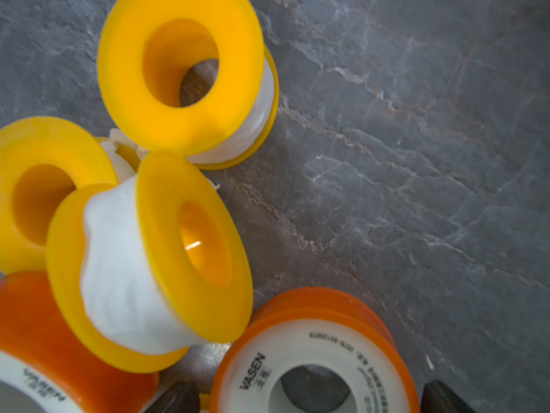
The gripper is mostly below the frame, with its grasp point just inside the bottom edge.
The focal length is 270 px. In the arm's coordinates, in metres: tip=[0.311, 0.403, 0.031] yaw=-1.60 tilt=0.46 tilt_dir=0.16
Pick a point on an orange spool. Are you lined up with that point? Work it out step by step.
Orange spool: pixel (382, 397)
Spot straight below the gripper: (315, 367)
Offset right in the picture ≈ 0.024 m
Offset up in the picture ≈ 0.002 m
Picture right, in the arm's axes = (cos(yaw), sin(yaw)) = (cos(-1.60), sin(-1.60)) = (-0.029, -1.000)
Picture up, in the arm's axes = (-sin(yaw), cos(yaw)) = (1.000, -0.029)
Move = offset right · picture right + offset up · picture up = 0.024 · (-0.029, -1.000) + 0.002 · (1.000, -0.029) = (0.001, -0.024) m
New position = tip + move = (0.311, 0.403) + (0.001, -0.024) = (0.312, 0.379) m
Length of the move = √(0.001² + (-0.024)²) = 0.024 m
Lined up (within 0.02 m)? 0.024 ≥ 0.02, so no
